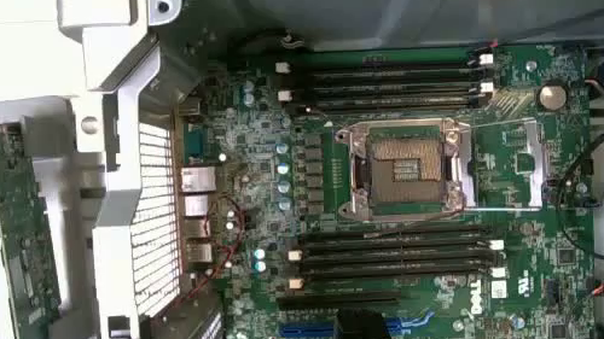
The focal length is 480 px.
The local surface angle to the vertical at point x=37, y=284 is 9 degrees.
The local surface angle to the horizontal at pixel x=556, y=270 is 3 degrees.
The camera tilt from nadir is 6 degrees.
